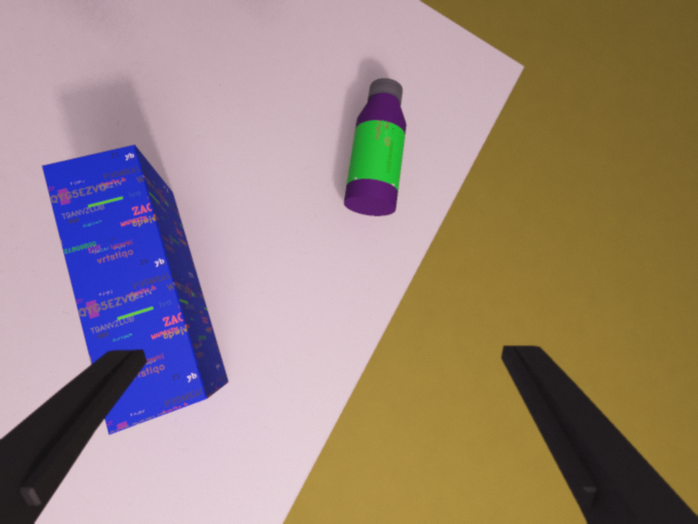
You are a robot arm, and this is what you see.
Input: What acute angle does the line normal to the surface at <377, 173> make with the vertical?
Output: 2°
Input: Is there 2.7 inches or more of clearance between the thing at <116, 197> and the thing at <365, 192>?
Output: yes
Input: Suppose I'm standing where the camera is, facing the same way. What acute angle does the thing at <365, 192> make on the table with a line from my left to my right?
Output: 82°
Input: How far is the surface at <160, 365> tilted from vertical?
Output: 90°
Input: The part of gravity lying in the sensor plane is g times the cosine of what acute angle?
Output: 76°
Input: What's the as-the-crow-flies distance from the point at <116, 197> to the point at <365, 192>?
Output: 6.6 inches
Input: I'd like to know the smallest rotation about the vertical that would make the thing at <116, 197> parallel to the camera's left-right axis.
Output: 71°
